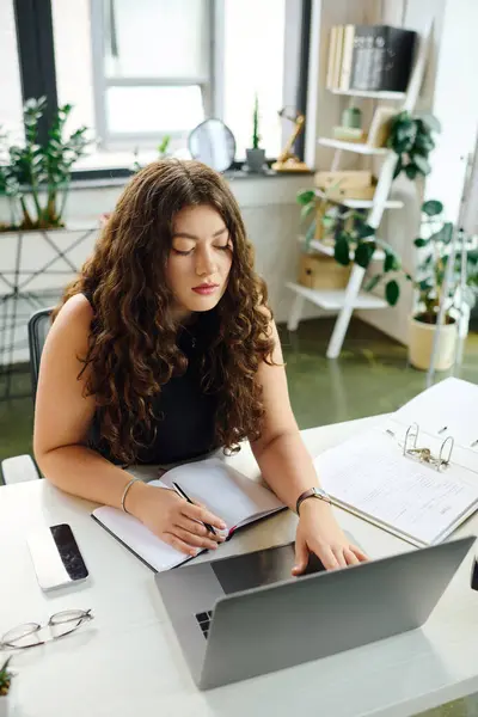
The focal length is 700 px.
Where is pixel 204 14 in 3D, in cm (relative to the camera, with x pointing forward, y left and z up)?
(380, 18, 186)

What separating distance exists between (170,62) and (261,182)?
816 mm

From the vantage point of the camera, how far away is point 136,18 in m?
3.70

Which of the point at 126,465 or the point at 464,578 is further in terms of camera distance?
the point at 126,465

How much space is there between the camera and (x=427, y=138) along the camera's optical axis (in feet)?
11.1

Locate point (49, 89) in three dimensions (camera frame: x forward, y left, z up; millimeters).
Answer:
(3449, 932, 1326)

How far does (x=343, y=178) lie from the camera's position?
3.67 meters

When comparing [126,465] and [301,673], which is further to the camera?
[126,465]

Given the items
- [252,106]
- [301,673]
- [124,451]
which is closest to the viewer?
[301,673]

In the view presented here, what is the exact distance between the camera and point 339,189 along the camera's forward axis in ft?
12.1

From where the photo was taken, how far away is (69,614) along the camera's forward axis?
96 cm

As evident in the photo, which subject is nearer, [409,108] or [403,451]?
[403,451]

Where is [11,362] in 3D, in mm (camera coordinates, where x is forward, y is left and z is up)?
(3600, 1169, -21)

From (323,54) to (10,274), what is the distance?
2.05m

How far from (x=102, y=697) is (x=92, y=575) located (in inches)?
9.2

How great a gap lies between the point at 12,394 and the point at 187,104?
1.92 m

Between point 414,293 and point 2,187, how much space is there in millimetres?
2171

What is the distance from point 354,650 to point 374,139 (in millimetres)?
3007

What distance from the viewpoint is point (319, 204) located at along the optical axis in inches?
151

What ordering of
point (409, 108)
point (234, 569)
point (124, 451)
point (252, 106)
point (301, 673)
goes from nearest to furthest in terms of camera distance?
point (301, 673) → point (234, 569) → point (124, 451) → point (409, 108) → point (252, 106)

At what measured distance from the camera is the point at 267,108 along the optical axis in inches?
162

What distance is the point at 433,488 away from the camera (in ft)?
4.18

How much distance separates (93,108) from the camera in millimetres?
3746
